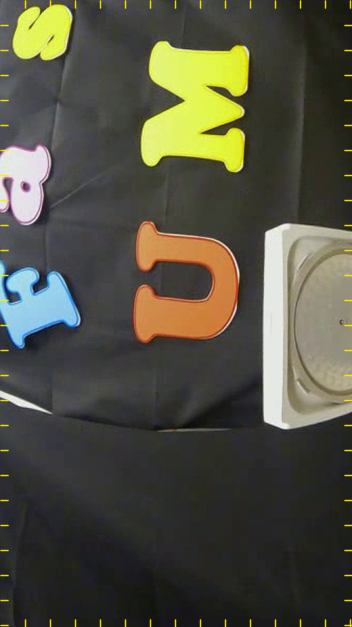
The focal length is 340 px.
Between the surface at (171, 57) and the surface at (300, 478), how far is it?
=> Roughly 1.105 m.
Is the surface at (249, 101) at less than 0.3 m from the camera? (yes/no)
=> No
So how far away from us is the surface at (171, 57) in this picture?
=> Roughly 0.627 m.
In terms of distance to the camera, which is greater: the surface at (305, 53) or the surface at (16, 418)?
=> the surface at (16, 418)
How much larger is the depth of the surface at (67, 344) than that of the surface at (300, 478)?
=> by 0.189 m
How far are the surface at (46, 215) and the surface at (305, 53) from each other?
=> Roughly 0.877 m.
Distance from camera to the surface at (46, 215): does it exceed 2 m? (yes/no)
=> No
